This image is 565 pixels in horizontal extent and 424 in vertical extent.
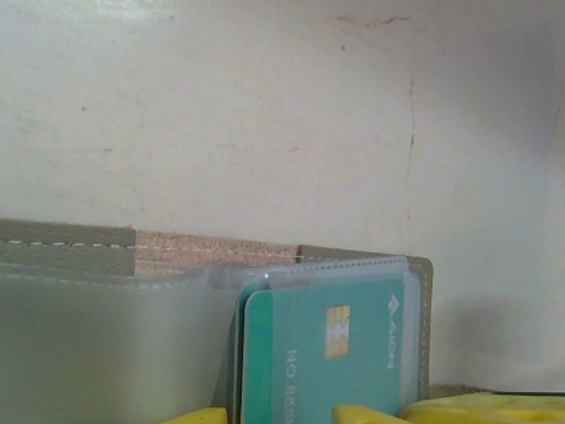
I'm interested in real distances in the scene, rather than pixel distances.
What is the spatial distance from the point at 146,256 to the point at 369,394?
0.072m

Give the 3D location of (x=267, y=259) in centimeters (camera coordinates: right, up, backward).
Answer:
(-0.3, -1.0, -10.9)

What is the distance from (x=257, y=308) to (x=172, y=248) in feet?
0.066

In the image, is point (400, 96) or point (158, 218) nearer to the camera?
point (158, 218)

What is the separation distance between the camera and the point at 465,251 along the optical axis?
17.6 cm

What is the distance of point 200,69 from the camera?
0.318ft

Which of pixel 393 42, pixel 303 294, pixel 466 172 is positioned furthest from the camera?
pixel 466 172

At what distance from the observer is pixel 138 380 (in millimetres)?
82

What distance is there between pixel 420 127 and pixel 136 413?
11.5 cm

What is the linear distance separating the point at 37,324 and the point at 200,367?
1.22 inches

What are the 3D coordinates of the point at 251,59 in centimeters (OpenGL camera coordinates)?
(-0.7, 3.2, -10.6)

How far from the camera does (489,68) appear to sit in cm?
19.0

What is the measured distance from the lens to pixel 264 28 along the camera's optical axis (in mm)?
109

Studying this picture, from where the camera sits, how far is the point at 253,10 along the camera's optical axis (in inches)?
4.21

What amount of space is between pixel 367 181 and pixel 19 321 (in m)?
0.092

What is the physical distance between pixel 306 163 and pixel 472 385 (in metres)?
0.117

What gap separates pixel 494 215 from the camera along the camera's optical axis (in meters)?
0.193

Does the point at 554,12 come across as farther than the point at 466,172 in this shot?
Yes

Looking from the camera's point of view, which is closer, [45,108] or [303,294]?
[45,108]

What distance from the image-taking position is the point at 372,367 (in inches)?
5.00

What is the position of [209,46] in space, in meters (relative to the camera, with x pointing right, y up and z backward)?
(-0.014, 0.032, -0.099)

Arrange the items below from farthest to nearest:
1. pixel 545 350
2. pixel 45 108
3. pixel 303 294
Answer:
pixel 545 350, pixel 303 294, pixel 45 108

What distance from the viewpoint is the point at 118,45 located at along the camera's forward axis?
3.35 inches
